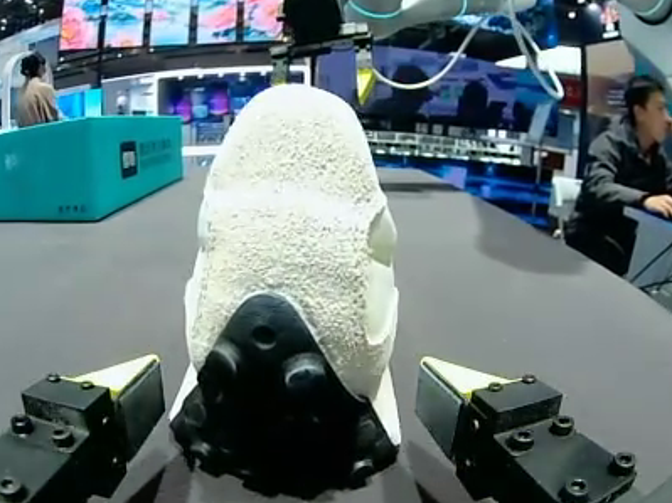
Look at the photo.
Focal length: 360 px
I'm wondering how far the spot at pixel [489, 406] is from the spot at pixel [221, 14]. In centimeters, please.
Roughly 563 centimeters
How far into the scene is the spot at pixel [186, 56], counting from the camera? In centimeters, please.
Roughly 436 centimeters
What depth would a depth sensor at the camera report for the spot at pixel [489, 406]? In centimeters, please.
Roughly 7 centimeters
Say which is more distant from the camera: the spot at pixel [221, 14] or the spot at pixel [423, 451].
The spot at pixel [221, 14]
